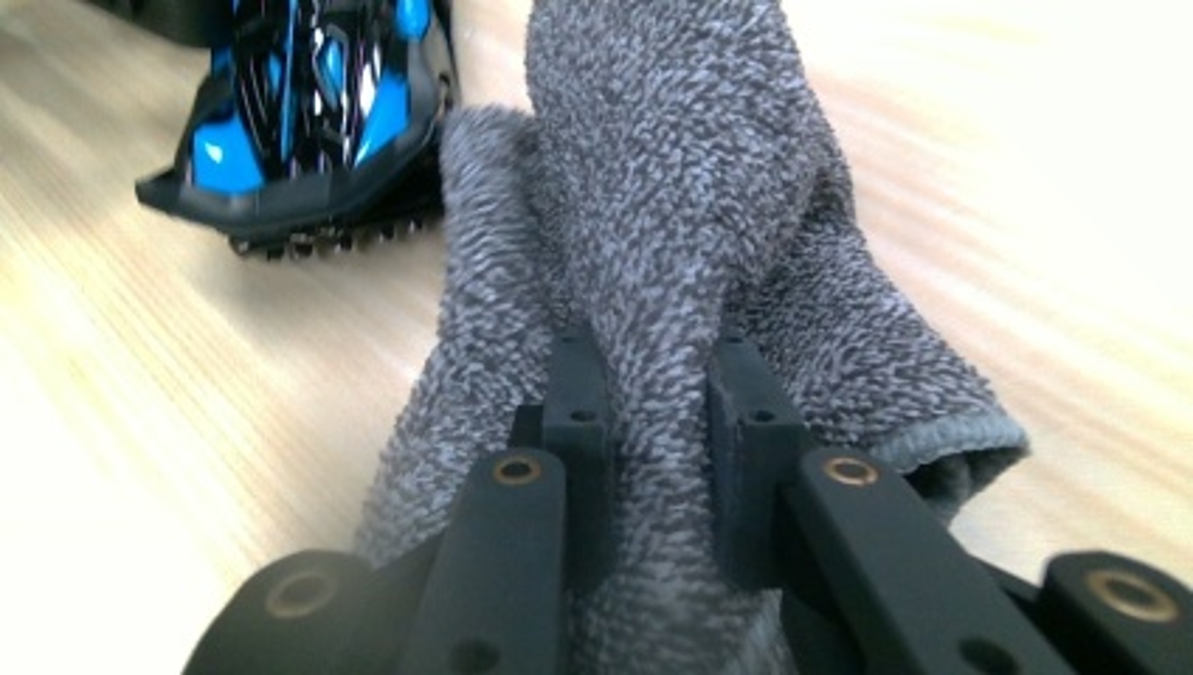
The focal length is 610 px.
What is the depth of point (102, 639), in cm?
12.8
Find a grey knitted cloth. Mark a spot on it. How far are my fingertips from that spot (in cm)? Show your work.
Where the fingertips would meet: at (643, 372), depth ≈ 11.2 cm
Grey knitted cloth: at (651, 203), depth ≈ 7.9 cm
Forward = object depth − fingertip depth = 7.9 − 11.2 = -3.3 cm
Right of the fingertips ≈ -0.2 cm
Down from the fingertips ≈ -2.4 cm
Distance = √(forward² + right² + down²) = √((-3.3)² + (-0.2)² + (-2.4)²) = 4.1 cm
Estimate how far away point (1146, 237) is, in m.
0.14
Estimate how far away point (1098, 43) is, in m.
0.17
